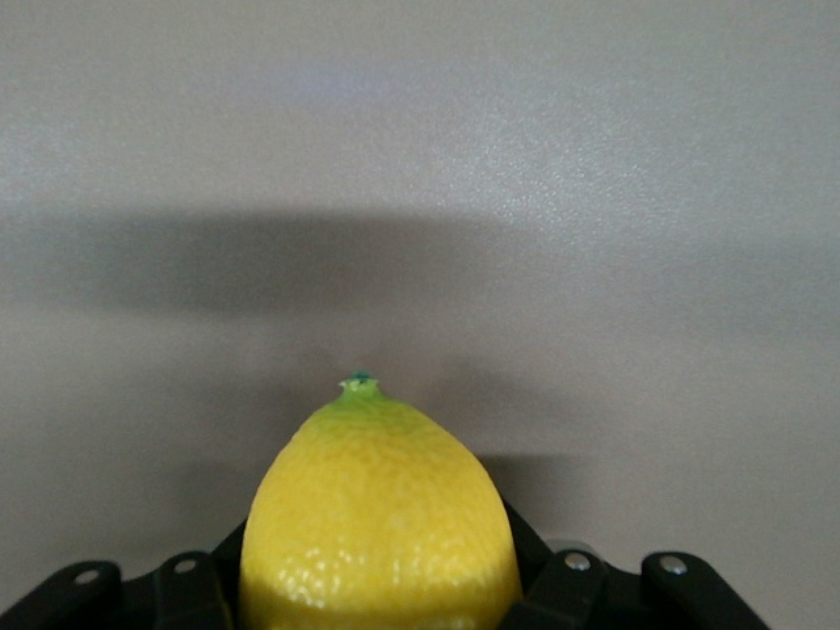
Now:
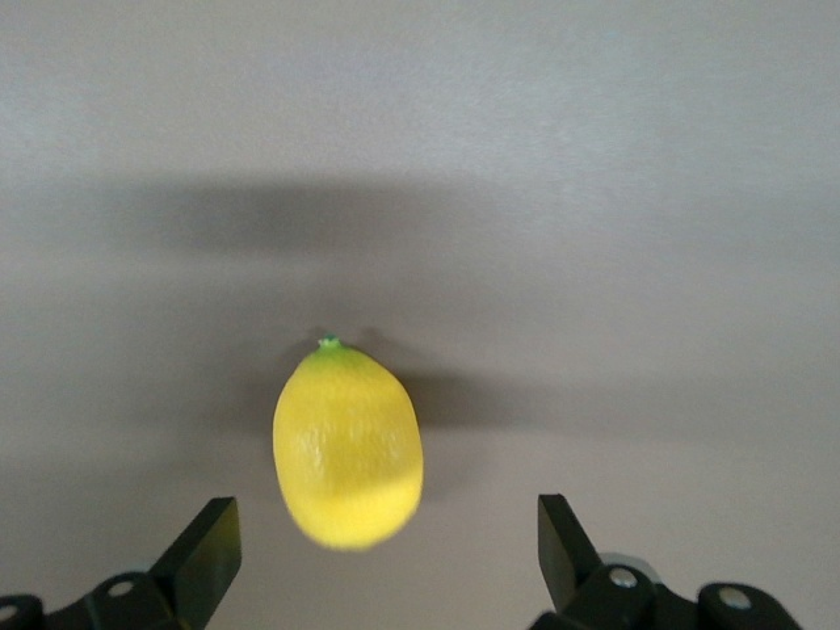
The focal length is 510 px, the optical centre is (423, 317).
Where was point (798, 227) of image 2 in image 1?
out of view
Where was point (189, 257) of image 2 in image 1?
[148, 231]
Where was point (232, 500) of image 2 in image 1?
on the gripper
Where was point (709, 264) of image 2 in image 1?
out of view
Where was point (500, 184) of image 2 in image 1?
[616, 134]
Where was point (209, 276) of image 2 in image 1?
[176, 260]
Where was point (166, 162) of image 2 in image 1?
[120, 86]
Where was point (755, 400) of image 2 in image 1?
out of view
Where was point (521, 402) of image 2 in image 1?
[629, 461]
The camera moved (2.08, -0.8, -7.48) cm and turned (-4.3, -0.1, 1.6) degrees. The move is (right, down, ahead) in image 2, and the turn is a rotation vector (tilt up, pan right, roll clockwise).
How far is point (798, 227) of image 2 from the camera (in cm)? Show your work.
Match in image 1: out of view, so can't triangulate
Estimated depth: about 21.7 cm
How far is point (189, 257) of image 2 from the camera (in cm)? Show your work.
Match in image 1: (148, 231)
Lens distortion: small
With the camera's turn undone = (148, 231) rotated by (4.3, 0.1, -1.6) degrees = (142, 199)
Disparity in y = 199 - 257 = -58 px
Pixels from centre = 199 - 317 = -118 px
Depth = (focal length * move down - pixels from centre * move ahead) / disparity = (510 * (-0.8) - (-118) * (-7.48)) / (-58) = (-408 - 882.64) / (-58) = -1290.64 / (-58) = 22.3 cm
